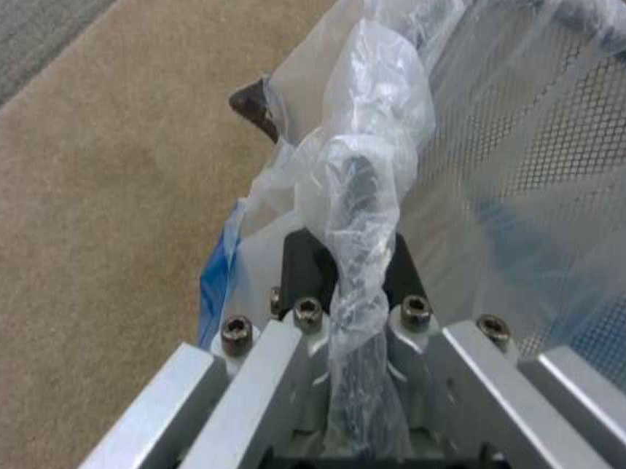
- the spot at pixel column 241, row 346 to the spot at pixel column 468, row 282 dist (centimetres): 19.5
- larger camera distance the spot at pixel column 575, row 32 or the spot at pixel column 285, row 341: spot at pixel column 575, row 32
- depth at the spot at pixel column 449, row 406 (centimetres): 8.6
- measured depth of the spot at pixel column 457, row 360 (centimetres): 8.1
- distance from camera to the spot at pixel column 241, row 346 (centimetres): 9.4
